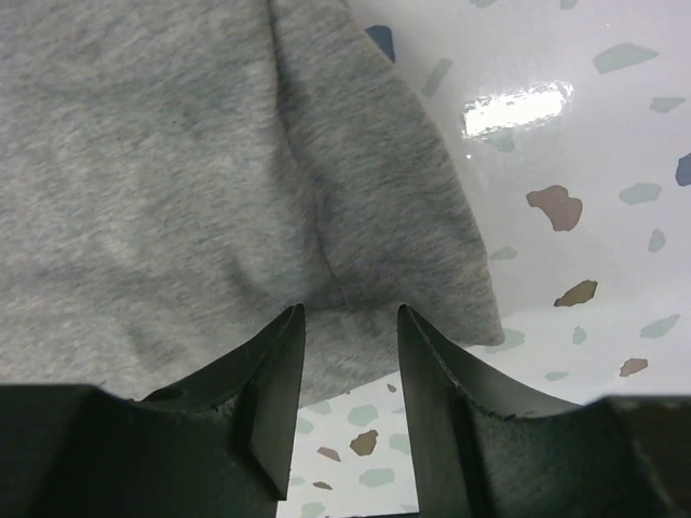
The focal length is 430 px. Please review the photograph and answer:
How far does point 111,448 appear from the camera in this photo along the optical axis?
0.122 feet

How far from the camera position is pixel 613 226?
0.134 metres

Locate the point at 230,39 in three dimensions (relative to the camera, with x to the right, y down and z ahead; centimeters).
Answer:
(-2.9, -5.3, 9.8)

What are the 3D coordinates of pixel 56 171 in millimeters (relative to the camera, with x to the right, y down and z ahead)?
(-95, -30, 134)

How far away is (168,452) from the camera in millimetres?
48

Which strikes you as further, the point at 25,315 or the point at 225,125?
the point at 25,315

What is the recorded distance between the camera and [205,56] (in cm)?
10.0

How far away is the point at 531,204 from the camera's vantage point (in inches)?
5.21

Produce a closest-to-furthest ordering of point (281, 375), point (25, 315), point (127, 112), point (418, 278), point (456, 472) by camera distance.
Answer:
1. point (456, 472)
2. point (281, 375)
3. point (127, 112)
4. point (418, 278)
5. point (25, 315)

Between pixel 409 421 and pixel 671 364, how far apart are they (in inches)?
4.50

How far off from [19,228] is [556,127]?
179mm

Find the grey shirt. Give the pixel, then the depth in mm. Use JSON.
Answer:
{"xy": [163, 162], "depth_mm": 128}

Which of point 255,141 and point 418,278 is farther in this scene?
point 418,278

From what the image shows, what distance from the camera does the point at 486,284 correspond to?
0.141 meters

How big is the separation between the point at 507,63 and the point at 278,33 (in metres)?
0.060

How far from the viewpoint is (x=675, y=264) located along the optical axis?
14.0 centimetres

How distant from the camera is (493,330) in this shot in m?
0.152

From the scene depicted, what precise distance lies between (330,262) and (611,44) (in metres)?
0.099
